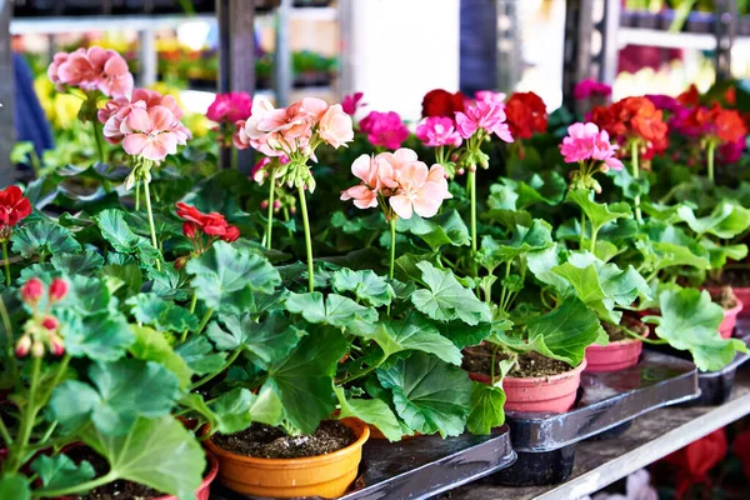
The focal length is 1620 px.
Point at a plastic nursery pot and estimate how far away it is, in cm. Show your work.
Pixel: (293, 470)
Opposite edges: (219, 478), (359, 463)
Apparent span = √((359 - 219)² + (478 - 463)²) = 141 px
Physical span ≈ 11.6 cm
Distance = focal length × physical span / apparent span = 1620 × 11.6 / 141 = 133.3 cm
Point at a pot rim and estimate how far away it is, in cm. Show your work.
Pixel: (299, 460)
Opposite edges: (214, 454), (366, 440)
Apparent span = √((366 - 214)² + (454 - 440)²) = 153 px
Physical span ≈ 13.3 cm
Distance = focal length × physical span / apparent span = 1620 × 13.3 / 153 = 140.8 cm
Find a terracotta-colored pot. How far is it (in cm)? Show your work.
Pixel: (540, 391)
Opposite edges: (473, 379), (576, 389)
Apparent span = √((576 - 473)² + (389 - 379)²) = 103 px
Physical span ≈ 9.8 cm
Distance = focal length × physical span / apparent span = 1620 × 9.8 / 103 = 154.1 cm
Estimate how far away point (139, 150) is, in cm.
141.3
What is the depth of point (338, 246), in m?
1.72
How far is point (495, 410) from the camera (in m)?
1.45
